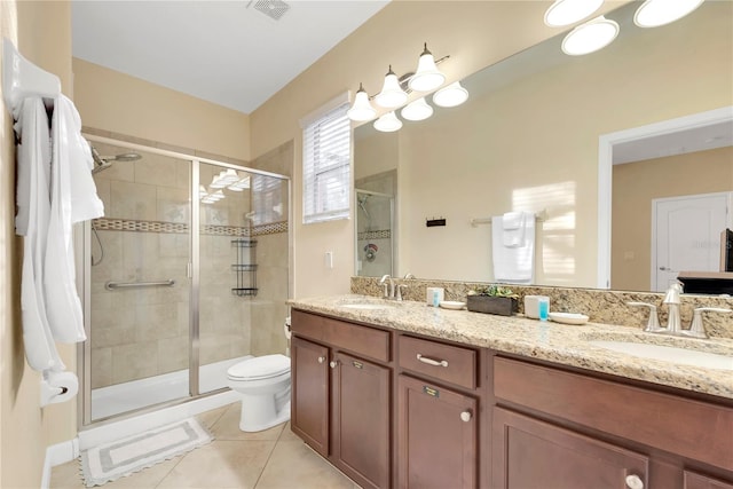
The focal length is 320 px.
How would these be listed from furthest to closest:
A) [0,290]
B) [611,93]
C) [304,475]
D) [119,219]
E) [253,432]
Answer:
1. [119,219]
2. [253,432]
3. [304,475]
4. [611,93]
5. [0,290]

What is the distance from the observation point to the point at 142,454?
185 centimetres

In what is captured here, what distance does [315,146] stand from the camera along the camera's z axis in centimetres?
262

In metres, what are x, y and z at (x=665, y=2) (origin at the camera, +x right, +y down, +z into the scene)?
(1.06, -0.86, 1.12)

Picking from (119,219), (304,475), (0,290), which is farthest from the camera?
(119,219)

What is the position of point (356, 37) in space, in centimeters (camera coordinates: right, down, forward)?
(-7, -148, 226)

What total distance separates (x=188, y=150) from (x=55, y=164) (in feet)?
7.53

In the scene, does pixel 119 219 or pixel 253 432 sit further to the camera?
pixel 119 219

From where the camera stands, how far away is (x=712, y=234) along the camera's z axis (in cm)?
108

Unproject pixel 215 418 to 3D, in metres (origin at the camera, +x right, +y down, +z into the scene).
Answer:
(-1.09, 1.26, 2.29)

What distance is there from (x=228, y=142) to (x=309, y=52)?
4.57ft

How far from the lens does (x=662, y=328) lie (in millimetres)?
1089

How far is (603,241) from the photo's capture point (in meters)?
1.27

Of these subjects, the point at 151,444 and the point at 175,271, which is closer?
the point at 151,444

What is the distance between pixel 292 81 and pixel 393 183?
1.60 meters

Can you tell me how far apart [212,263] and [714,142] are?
3.21 meters

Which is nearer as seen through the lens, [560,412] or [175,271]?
[560,412]

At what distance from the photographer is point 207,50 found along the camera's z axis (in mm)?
2436

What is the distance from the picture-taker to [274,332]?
3039mm

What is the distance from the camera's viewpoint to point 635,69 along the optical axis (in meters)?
1.20

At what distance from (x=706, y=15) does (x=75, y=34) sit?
3.48m

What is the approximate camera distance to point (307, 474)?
167 centimetres

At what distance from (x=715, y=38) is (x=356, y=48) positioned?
1865mm
